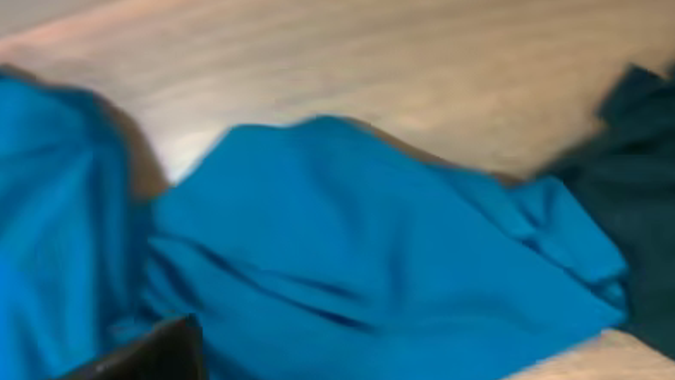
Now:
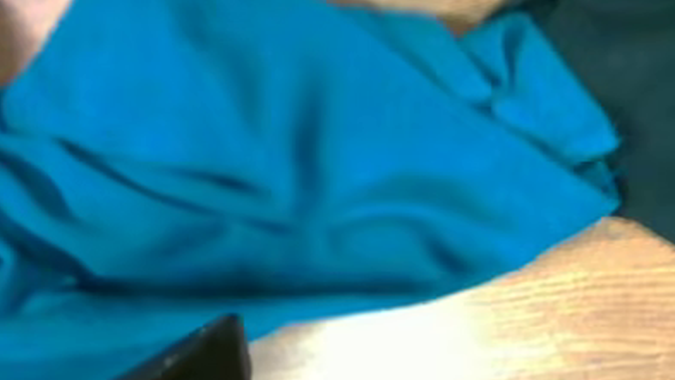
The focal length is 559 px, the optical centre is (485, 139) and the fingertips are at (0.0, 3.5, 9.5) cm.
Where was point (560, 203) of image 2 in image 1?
[580, 314]
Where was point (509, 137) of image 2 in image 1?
[546, 265]
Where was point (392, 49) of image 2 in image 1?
[462, 198]
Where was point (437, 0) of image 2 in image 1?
[492, 162]
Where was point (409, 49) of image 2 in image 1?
[474, 198]
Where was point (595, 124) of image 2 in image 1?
[610, 257]
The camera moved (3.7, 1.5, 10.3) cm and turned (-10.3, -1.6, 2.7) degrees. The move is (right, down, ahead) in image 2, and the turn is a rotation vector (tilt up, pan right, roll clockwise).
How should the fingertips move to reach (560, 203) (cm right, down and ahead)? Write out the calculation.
Match in image 1: (580, 314)
Lens distortion: small
Corrected for the turn = (580, 314) rotated by (10.3, 1.6, -2.7) degrees = (598, 204)
Shift in x = 598 − 560 = 38 px
Pixels from centre = 598 − 485 = 113 px
Depth = (focal length × move right − pixels from centre × move ahead) ÷ shift = (559 × 3.7 − 113 × 10.3) ÷ 38 = (2068.3 − 1163.9) ÷ 38 = 904.4 ÷ 38 = 23.8 cm
Right of the camera = (x − centre x) × depth ÷ focal length = (560 − 485) × 23.8 ÷ 559 = 3.2 cm
Down from the camera = (y − centre y) × depth ÷ focal length = (203 − 139) × 23.8 ÷ 559 = 2.7 cm
From the fingertips = (right, down, depth) − fingertips = (3.2, 2.7, 23.8) − (0.0, 3.5, 9.5) = (3.2, -0.8, 14.3) cm
Between the fingers? no
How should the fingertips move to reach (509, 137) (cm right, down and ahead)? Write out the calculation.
Match in image 1: (546, 265)
Lens distortion: small
Corrected for the turn = (546, 265) rotated by (10.3, 1.6, -2.7) degrees = (564, 159)
Shift in x = 564 − 509 = 55 px
Pixels from centre = 564 − 485 = 79 px
Depth = (focal length × move right − pixels from centre × move ahead) ÷ shift = (559 × 3.7 − 79 × 10.3) ÷ 55 = (2068.3 − 813.7) ÷ 55 = 1254.6 ÷ 55 = 22.8 cm
Right of the camera = (x − centre x) × depth ÷ focal length = (509 − 485) × 22.8 ÷ 559 = 1.0 cm
Down from the camera = (y − centre y) × depth ÷ focal length = (137 − 139) × 22.8 ÷ 559 = -0.1 cm
From the fingertips = (right, down, depth) − fingertips = (1.0, -0.1, 22.8) − (0.0, 3.5, 9.5) = (1.0, -3.6, 13.3) cm
Between the fingers? no
